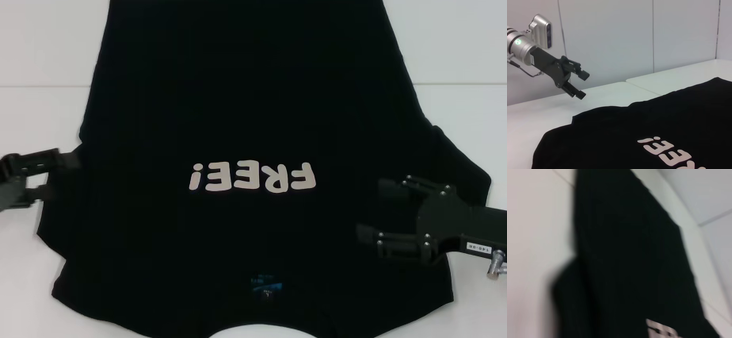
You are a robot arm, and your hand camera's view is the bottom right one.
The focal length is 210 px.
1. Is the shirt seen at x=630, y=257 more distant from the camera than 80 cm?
No.
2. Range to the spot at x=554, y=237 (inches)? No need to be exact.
I'd estimate 11 in.
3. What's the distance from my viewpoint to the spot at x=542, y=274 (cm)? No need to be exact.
I'd estimate 24 cm.
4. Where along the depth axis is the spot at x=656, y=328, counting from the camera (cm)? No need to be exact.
38 cm from the camera.
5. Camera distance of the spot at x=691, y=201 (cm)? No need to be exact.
About 109 cm from the camera.
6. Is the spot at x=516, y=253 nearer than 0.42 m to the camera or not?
Yes.
